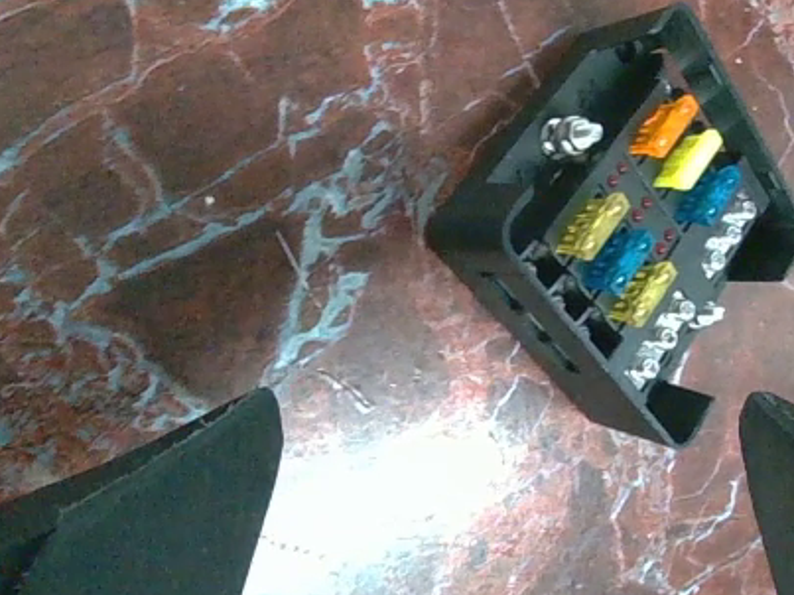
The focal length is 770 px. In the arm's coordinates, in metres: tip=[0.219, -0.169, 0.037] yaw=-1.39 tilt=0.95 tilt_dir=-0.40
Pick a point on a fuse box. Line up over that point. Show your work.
Fuse box: at (631, 196)
Where the gripper would land: (370, 363)
Offset right in the picture ≈ 0.063 m
Offset up in the picture ≈ 0.039 m
Picture right, in the arm's axes = (cos(yaw), sin(yaw)) = (cos(-1.39), sin(-1.39)) = (0.180, -0.984)
Picture up, in the arm's axes = (-sin(yaw), cos(yaw)) = (0.984, 0.180)
Move = offset right × picture right + offset up × picture up = 0.063 × (0.180, -0.984) + 0.039 × (0.984, 0.180) = (0.050, -0.055) m
Target = tip + move = (0.219, -0.169) + (0.050, -0.055) = (0.269, -0.224) m
Distance to move = √(0.050² + (-0.055)²) = 0.074 m
Already lined up (within 0.02 m)? 0.074 ≥ 0.02, so no
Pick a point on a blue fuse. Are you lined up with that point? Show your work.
Blue fuse: at (625, 251)
Where the gripper would land: (370, 363)
Offset right in the picture ≈ 0.054 m
Offset up in the picture ≈ 0.026 m
Picture right, in the arm's axes = (cos(yaw), sin(yaw)) = (cos(-1.39), sin(-1.39)) = (0.180, -0.984)
Picture up, in the arm's axes = (-sin(yaw), cos(yaw)) = (0.984, 0.180)
Move = offset right × picture right + offset up × picture up = 0.054 × (0.180, -0.984) + 0.026 × (0.984, 0.180) = (0.035, -0.048) m
Target = tip + move = (0.219, -0.169) + (0.035, -0.048) = (0.254, -0.217) m
Distance to move = √(0.035² + (-0.048)²) = 0.059 m
Lined up (within 0.02 m)? 0.059 ≥ 0.02, so no
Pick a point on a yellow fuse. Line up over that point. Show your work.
Yellow fuse: at (592, 227)
Where the gripper would land: (370, 363)
Offset right in the picture ≈ 0.042 m
Offset up in the picture ≈ 0.032 m
Picture right, in the arm's axes = (cos(yaw), sin(yaw)) = (cos(-1.39), sin(-1.39)) = (0.180, -0.984)
Picture up, in the arm's axes = (-sin(yaw), cos(yaw)) = (0.984, 0.180)
Move = offset right × picture right + offset up × picture up = 0.042 × (0.180, -0.984) + 0.032 × (0.984, 0.180) = (0.039, -0.036) m
Target = tip + move = (0.219, -0.169) + (0.039, -0.036) = (0.258, -0.205) m
Distance to move = √(0.039² + (-0.036)²) = 0.053 m
Already lined up (within 0.02 m)? 0.053 ≥ 0.02, so no
